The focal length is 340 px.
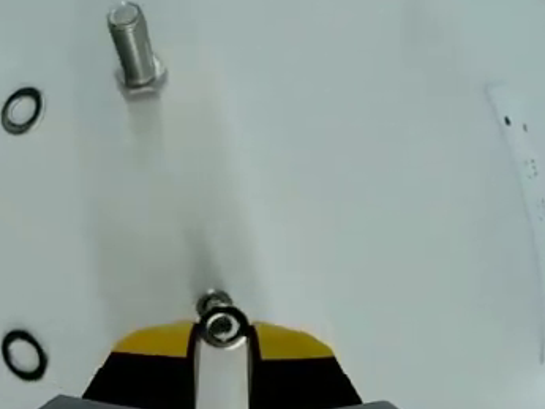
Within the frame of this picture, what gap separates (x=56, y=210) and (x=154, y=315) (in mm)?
86

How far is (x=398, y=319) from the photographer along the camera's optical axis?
206 millimetres

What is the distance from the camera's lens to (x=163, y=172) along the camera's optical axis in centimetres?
18.8

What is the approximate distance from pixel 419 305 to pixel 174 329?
0.583 feet

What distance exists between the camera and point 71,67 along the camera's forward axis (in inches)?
7.30

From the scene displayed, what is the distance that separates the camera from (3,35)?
17.6cm

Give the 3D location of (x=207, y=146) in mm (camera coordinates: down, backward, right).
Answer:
(-35, -197, -39)

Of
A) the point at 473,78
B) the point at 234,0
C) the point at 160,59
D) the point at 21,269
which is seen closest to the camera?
the point at 21,269

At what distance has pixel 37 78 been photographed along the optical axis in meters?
0.178

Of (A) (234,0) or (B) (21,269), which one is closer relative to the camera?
(B) (21,269)

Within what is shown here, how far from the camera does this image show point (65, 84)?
18.3 cm

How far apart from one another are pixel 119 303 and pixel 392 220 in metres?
0.178

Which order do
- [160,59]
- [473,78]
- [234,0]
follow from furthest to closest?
[473,78] > [234,0] > [160,59]

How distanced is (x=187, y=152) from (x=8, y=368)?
18.5 cm

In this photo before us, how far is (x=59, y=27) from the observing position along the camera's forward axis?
0.615 ft

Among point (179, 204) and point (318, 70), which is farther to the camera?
point (318, 70)

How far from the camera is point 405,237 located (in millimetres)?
216

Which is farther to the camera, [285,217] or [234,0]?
[234,0]

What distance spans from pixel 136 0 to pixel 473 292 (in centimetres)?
34.2

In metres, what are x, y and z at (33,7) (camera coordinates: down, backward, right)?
(-0.161, -0.185, -0.186)

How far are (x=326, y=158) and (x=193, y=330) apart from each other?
0.146 m

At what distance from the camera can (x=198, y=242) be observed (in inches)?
7.34

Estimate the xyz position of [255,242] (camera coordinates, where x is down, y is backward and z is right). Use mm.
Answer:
(22, -194, -10)
